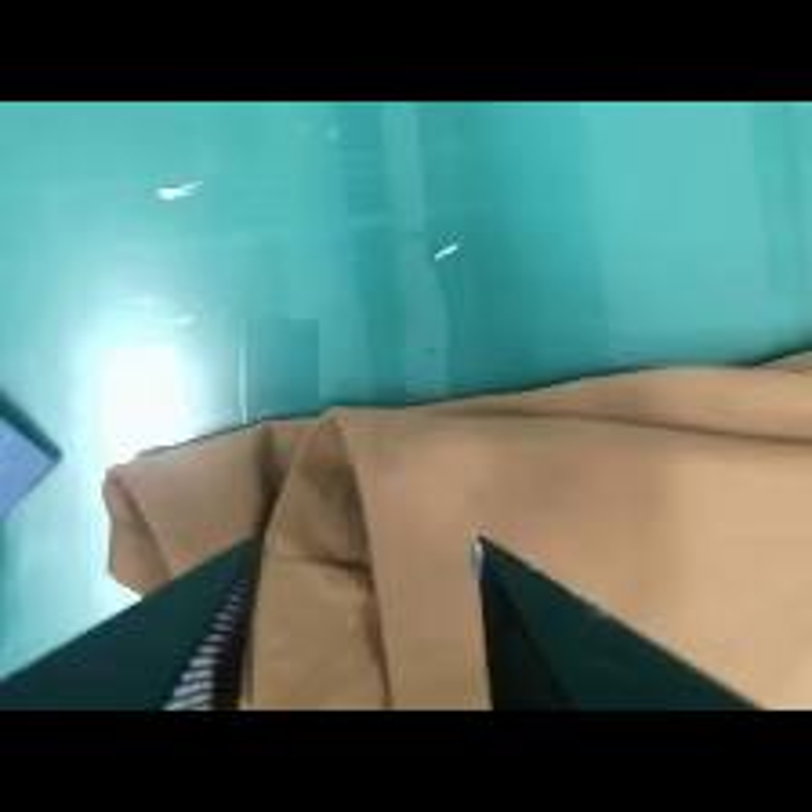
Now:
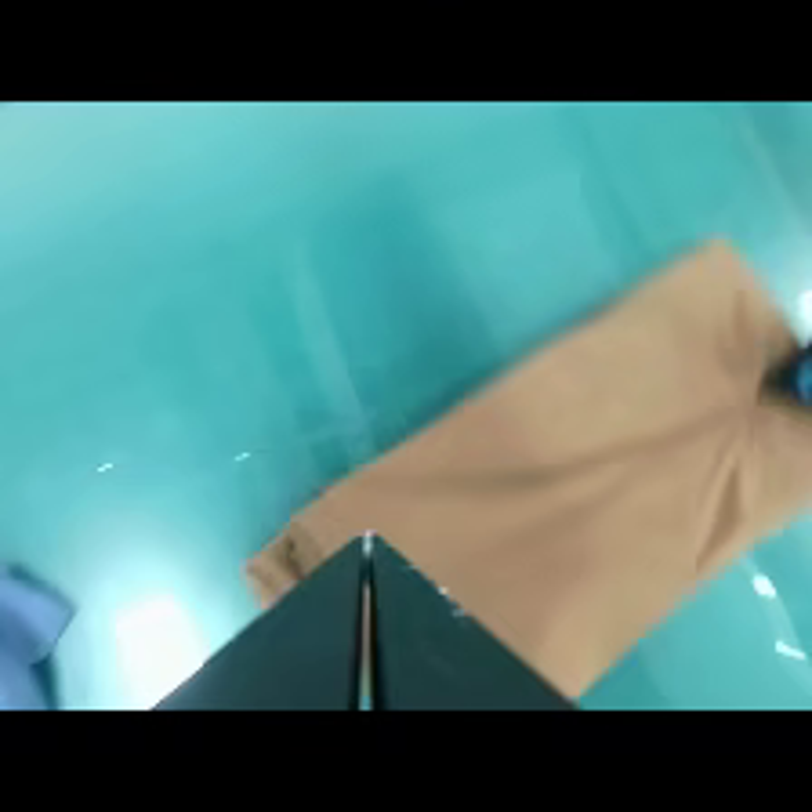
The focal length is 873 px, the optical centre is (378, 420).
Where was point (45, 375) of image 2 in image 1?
out of view
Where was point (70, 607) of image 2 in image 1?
[48, 450]
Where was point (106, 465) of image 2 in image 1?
[182, 184]
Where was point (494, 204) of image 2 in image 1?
out of view
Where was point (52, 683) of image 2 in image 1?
out of view
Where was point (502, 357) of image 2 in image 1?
out of view
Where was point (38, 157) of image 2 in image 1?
out of view
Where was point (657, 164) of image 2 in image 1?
out of view
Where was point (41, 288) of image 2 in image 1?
out of view
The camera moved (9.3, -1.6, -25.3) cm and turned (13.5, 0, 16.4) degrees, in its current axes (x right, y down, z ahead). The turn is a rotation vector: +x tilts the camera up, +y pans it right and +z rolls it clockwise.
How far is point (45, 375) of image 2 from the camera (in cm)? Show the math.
In image 1: out of view, so can't triangulate
Estimated depth: about 50.0 cm
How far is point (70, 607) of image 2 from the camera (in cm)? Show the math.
In image 1: (48, 450)
Lens distortion: small
With the camera's turn undone = (48, 450) rotated by (-13.5, 0, -16.4) degrees = (85, 757)
Parallax in y = 757 - 607 = 150 px
Pixels from centre = 757 - 420 = 337 px
Depth = (focal length * move down - pixels from centre * move ahead) / parallax = (873 * (-1.6) - 337 * (-25.3)) / 150 = (-1396.8 - (-8526.1)) / 150 = 7129.3 / 150 = 47.5 cm
